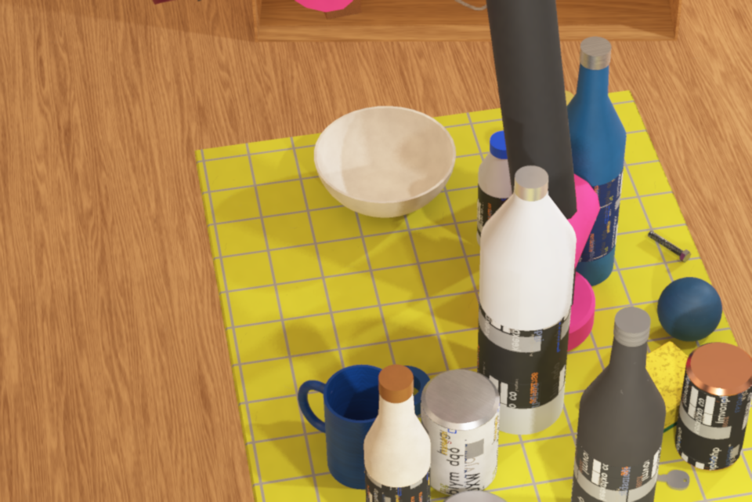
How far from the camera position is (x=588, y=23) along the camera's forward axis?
145.32 inches

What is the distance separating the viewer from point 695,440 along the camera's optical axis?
1834mm

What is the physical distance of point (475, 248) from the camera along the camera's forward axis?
2.080 metres

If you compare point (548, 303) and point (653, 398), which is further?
point (548, 303)

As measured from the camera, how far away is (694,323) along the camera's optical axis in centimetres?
193.5

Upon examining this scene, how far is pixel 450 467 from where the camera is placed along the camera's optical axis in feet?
5.941

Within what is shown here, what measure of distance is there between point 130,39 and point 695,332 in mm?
1988

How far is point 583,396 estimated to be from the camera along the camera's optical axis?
1680mm

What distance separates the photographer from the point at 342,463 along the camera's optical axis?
183.4 cm

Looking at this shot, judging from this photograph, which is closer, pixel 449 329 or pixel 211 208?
pixel 449 329

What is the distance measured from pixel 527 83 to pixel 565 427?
1.209ft

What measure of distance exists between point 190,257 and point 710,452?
1.589 meters

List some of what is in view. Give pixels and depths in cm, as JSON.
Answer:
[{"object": "can", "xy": [461, 430], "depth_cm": 176.9}, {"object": "ball", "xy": [689, 309], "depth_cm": 193.3}]

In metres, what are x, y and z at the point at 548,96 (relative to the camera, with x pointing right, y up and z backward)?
(0.159, 0.142, -1.760)

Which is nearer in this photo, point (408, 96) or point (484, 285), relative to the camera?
point (484, 285)

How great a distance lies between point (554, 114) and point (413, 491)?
37.3 cm

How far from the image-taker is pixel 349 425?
178.6cm

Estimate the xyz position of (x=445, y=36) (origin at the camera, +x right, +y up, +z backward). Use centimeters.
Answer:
(13.3, 41.3, -367.3)
